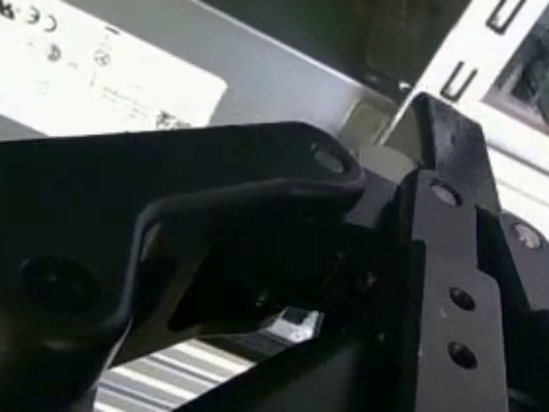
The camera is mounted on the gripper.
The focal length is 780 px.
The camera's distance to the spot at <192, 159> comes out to 99 mm.
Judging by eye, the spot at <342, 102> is 219 mm from the camera.
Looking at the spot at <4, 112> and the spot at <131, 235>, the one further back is the spot at <4, 112>.
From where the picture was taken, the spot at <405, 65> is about 233 mm away.
